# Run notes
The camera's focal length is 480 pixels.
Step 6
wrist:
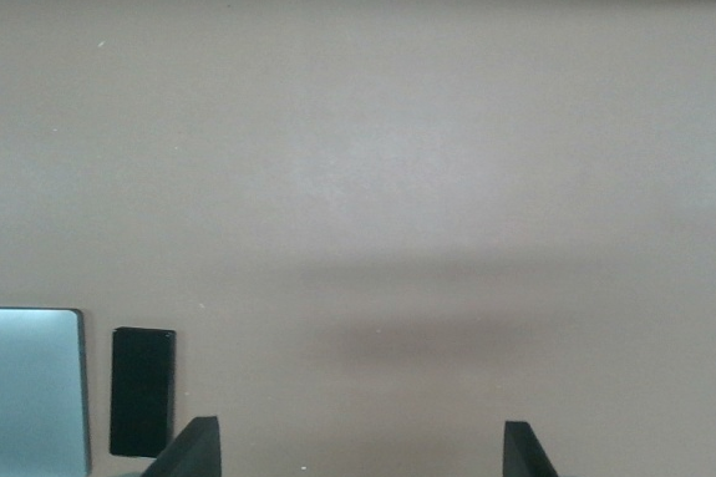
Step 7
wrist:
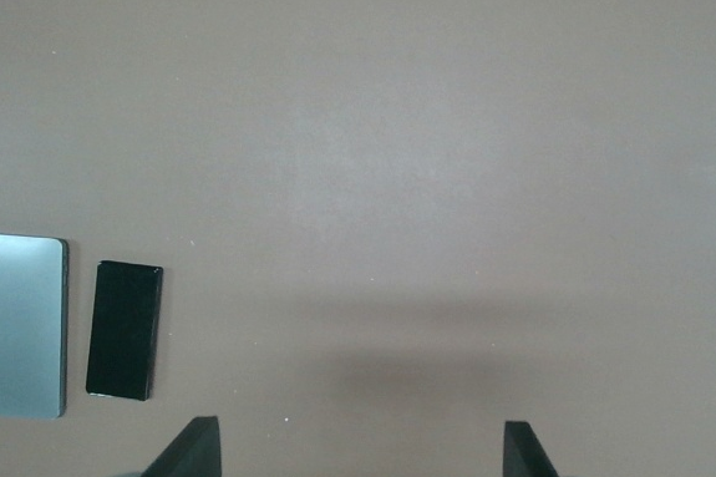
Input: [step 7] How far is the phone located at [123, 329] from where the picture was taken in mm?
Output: It's about 551mm away.
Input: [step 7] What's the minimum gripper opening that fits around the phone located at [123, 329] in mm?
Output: I'd say 74mm.
